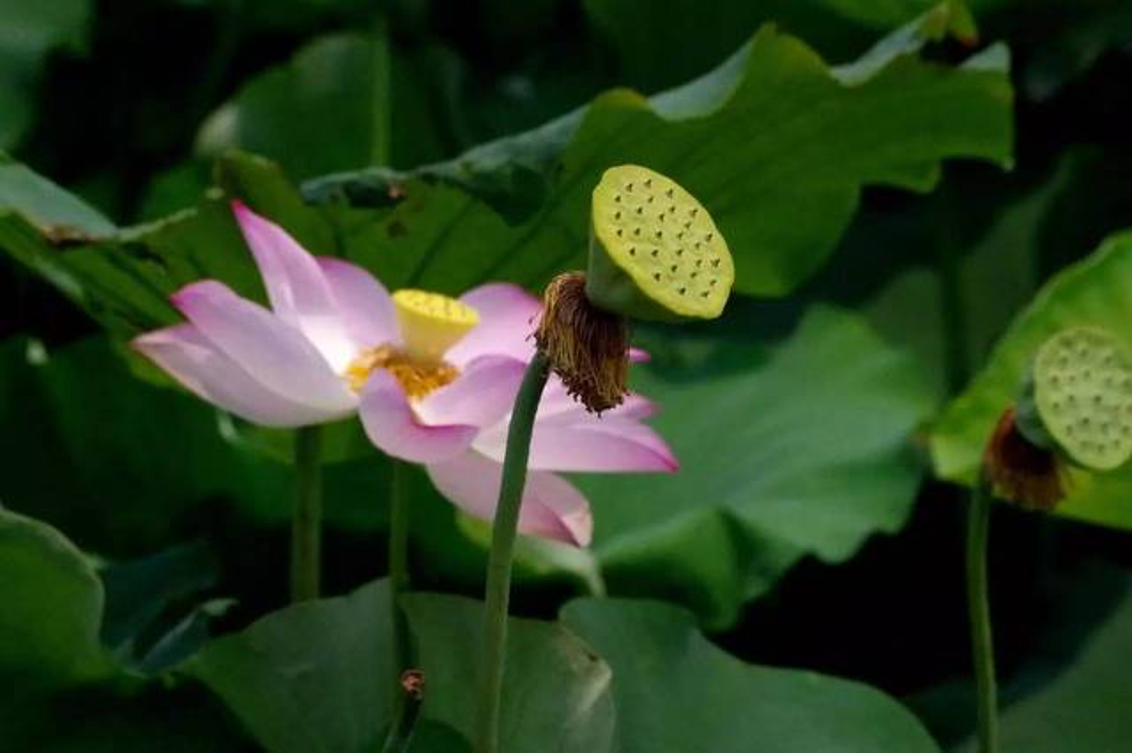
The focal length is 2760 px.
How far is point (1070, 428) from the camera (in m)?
1.122
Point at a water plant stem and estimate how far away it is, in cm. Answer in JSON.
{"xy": [398, 568], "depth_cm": 118.6}
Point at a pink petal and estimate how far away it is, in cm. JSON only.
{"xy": [221, 379], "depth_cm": 118.9}
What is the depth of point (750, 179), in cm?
147.0
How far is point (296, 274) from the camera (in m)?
1.257
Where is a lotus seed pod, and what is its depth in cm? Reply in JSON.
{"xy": [655, 250], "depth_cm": 98.4}
